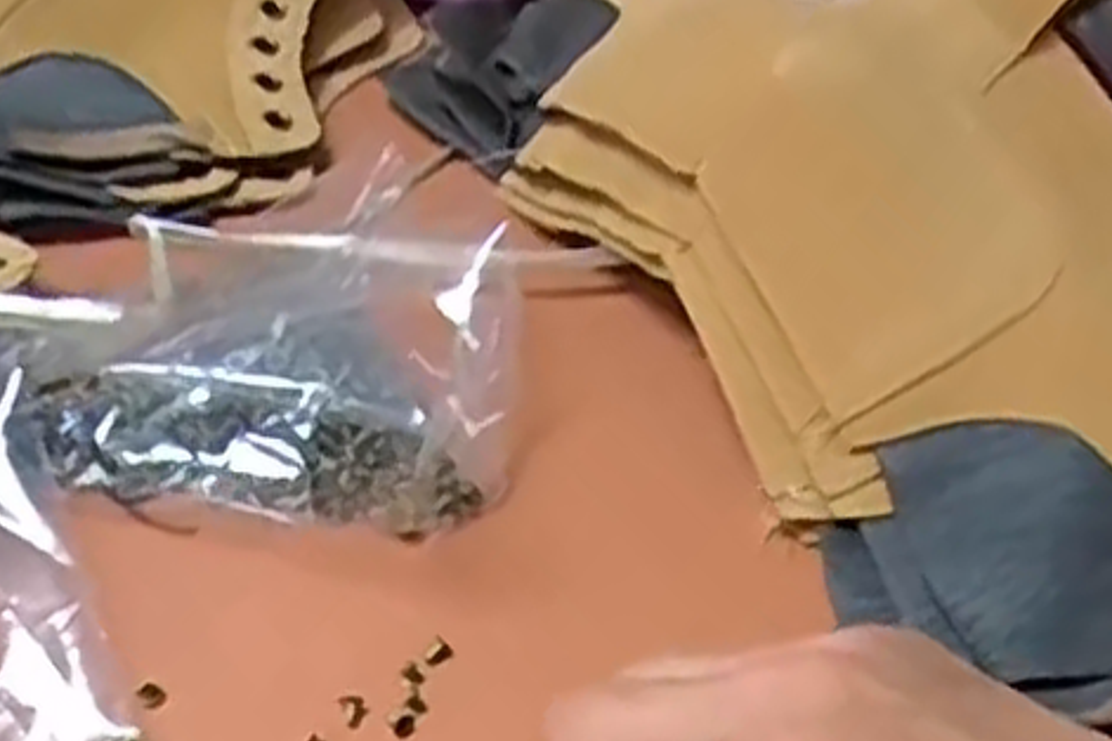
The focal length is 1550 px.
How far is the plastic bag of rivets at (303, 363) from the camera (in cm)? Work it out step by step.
Endpoints: (33, 356), (515, 398)
Actual size ≈ 12.4 cm
Size in the image = √((515 - 33)² + (398 - 356)²) = 484 px
Distance from the camera = focal length · actual size / size in the image = 1550 · 12.4 / 484 = 39.7 cm
